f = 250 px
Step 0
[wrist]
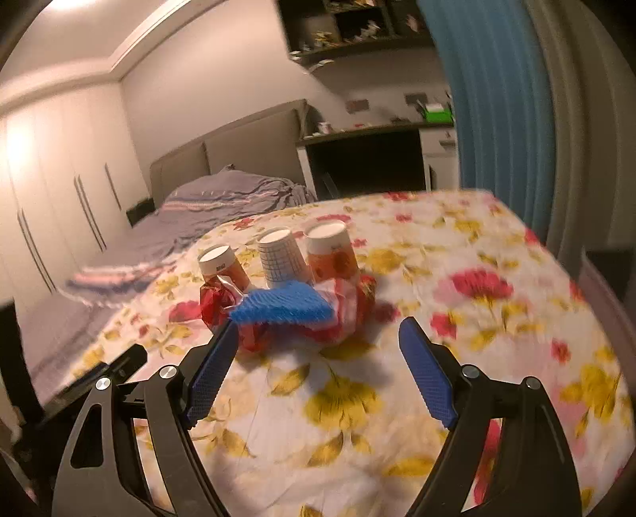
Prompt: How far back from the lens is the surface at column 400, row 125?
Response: approx. 1.150 m

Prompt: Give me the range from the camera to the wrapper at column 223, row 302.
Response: approx. 0.240 m

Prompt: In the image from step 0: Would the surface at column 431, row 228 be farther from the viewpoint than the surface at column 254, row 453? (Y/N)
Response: Y

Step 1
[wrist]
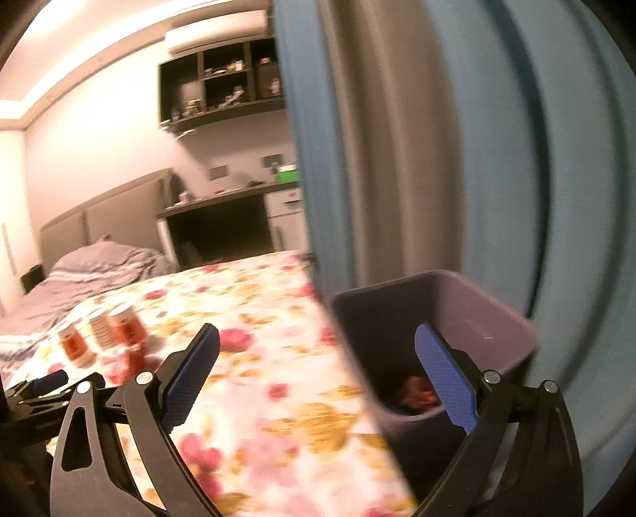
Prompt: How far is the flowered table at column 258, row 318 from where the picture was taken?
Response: approx. 0.406 m

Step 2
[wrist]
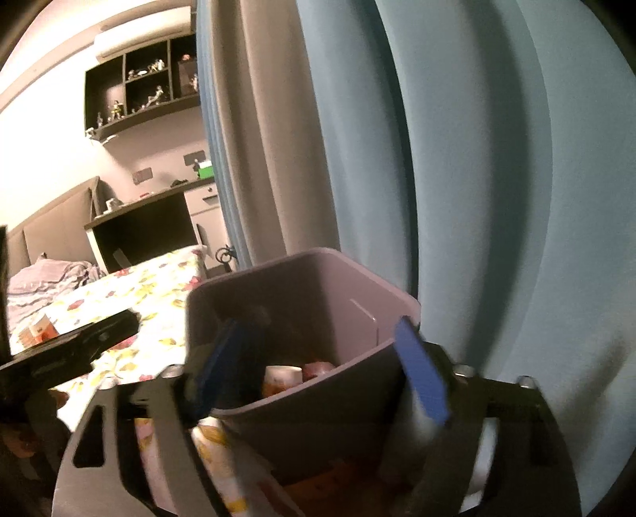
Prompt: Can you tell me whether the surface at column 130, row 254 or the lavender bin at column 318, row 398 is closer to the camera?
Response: the lavender bin at column 318, row 398

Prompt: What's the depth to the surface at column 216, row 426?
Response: approx. 0.173 m

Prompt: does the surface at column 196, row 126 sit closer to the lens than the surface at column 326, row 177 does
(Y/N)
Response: N

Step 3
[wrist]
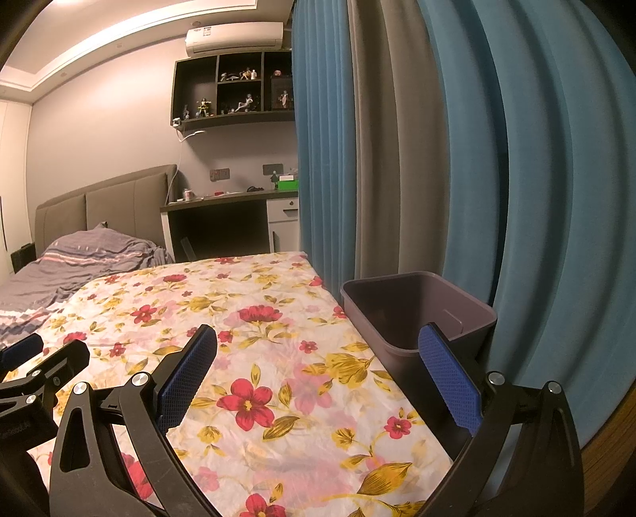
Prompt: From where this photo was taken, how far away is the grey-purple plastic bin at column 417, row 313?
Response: approx. 0.541 m

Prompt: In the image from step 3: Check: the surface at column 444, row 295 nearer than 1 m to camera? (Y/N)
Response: Y

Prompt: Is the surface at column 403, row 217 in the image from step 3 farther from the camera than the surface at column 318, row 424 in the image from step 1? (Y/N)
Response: Y

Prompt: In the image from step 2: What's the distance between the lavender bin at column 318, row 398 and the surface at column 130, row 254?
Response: approx. 1.838 m

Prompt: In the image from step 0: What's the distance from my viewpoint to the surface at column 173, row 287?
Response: approx. 0.439 m

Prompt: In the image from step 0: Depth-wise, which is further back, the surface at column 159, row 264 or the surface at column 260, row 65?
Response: the surface at column 260, row 65

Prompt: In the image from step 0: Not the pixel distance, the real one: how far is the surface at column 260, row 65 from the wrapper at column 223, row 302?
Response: approx. 2.114 m

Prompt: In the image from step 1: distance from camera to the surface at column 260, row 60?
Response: approx. 1.370 m

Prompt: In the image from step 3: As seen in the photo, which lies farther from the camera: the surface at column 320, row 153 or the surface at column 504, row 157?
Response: the surface at column 320, row 153

